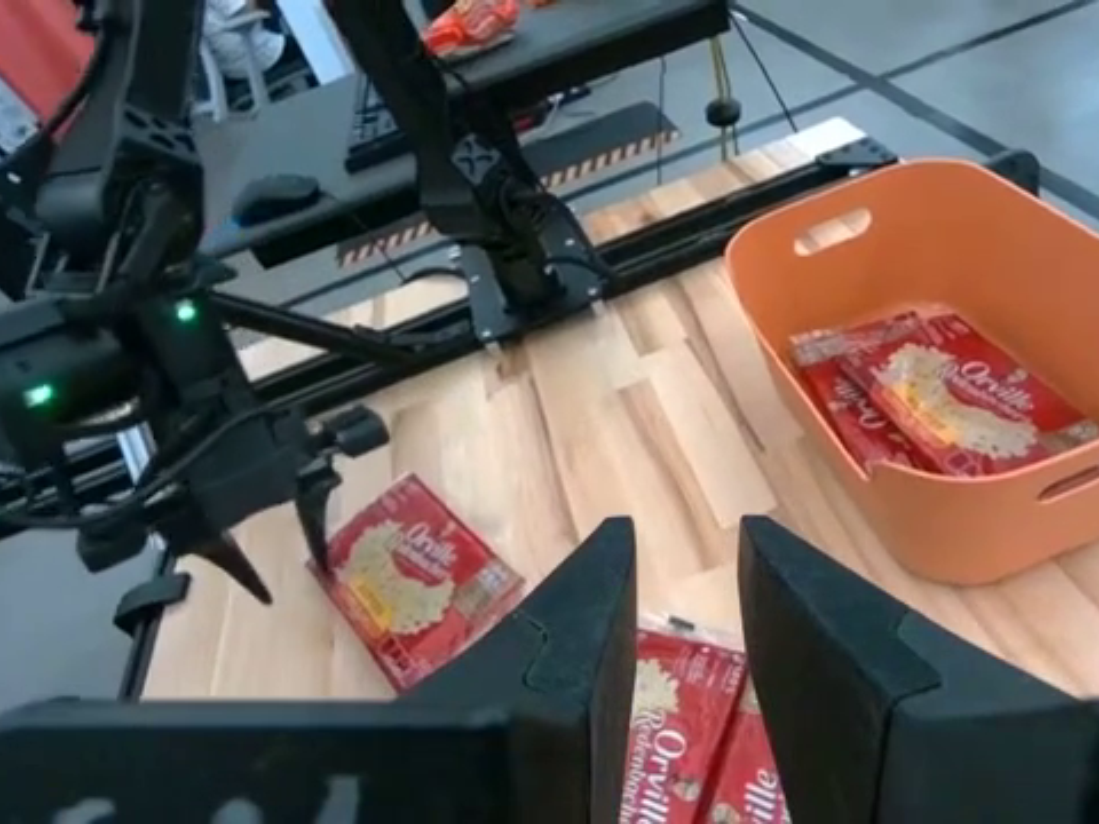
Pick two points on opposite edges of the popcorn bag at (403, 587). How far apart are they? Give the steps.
Actual span ≈ 10.0 cm
Edges: (354, 628), (470, 532)
Span in the image = sqrt((470 - 354)^2 + (628 - 532)^2) = 151 px
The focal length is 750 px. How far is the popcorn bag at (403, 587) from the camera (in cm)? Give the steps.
Distance = focal length * actual span / span in the image = 750 * 10.0 / 151 = 49.7 cm
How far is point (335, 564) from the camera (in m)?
0.546
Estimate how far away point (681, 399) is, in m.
0.595
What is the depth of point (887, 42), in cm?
306.9
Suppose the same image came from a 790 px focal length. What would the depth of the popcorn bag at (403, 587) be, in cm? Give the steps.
Distance = focal length * actual span / span in the image = 790 * 10.0 / 151 = 52.3 cm
